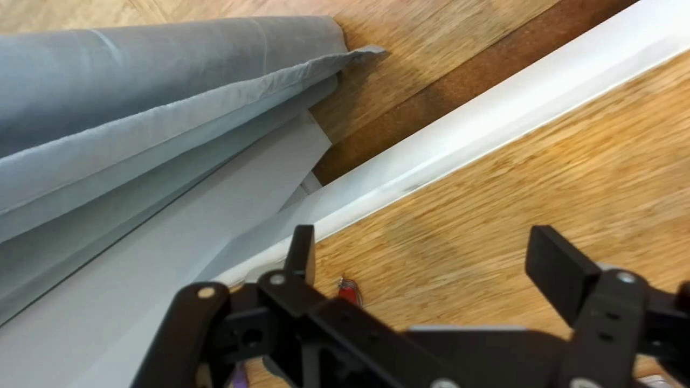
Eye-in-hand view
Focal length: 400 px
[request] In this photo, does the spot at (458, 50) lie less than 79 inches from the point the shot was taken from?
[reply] yes
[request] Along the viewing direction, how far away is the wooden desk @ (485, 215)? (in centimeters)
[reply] The camera is 37.3 centimeters from the wooden desk @ (485, 215).
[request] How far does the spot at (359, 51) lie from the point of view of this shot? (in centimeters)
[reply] I'd estimate 79.3 centimeters.
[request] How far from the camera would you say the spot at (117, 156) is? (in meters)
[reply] That's 0.244 meters.
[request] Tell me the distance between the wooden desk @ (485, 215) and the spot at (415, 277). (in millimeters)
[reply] It's about 104 millimeters.
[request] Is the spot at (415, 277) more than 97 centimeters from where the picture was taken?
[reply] no
